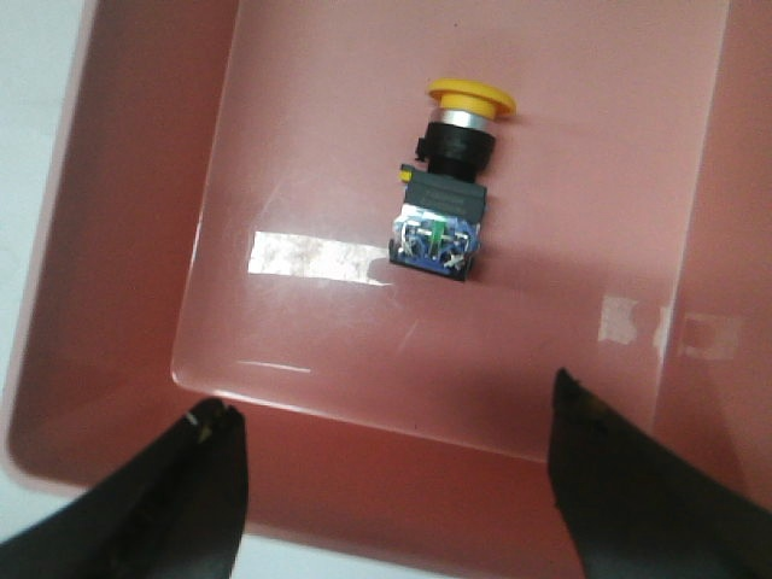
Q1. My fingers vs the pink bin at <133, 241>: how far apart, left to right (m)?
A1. 0.100m left

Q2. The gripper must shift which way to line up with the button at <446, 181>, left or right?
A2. Right

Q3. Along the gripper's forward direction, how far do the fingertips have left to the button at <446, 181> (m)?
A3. 0.143m

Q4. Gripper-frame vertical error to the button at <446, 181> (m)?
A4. 0.022m up

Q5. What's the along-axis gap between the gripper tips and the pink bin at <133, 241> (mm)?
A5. 121mm

